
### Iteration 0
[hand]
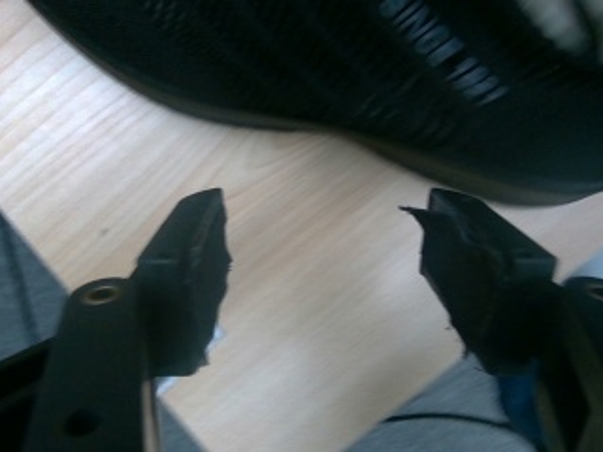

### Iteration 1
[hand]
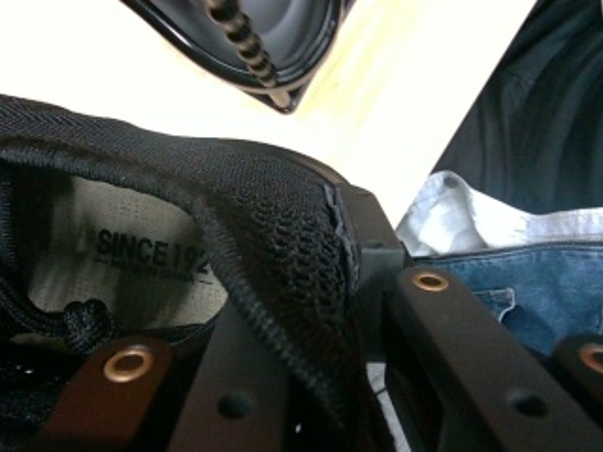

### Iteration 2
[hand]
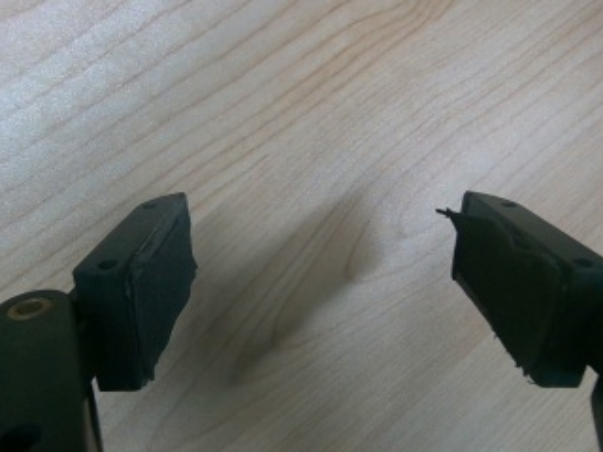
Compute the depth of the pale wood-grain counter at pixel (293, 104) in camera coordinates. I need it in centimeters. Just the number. 11.8
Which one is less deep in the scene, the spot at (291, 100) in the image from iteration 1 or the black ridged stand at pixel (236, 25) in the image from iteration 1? black ridged stand at pixel (236, 25) in the image from iteration 1
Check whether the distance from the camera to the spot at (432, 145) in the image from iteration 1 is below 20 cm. no
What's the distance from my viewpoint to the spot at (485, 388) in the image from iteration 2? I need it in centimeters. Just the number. 13.6
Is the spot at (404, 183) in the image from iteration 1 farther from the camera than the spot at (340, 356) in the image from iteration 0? yes
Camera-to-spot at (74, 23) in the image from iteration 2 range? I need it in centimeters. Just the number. 10.5
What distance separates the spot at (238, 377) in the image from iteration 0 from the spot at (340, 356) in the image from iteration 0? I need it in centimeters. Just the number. 4.8
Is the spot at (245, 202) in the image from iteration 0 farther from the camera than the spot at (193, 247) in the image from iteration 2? yes
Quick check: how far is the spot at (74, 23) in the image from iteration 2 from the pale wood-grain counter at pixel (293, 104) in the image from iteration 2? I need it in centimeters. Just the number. 6.1
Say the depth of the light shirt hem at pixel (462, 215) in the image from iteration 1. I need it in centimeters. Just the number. 46.2
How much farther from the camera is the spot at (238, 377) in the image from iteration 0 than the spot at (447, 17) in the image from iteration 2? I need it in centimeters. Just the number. 5.9
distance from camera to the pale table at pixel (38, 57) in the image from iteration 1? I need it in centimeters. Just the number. 43.0
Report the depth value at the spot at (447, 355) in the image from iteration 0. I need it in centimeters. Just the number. 18.9
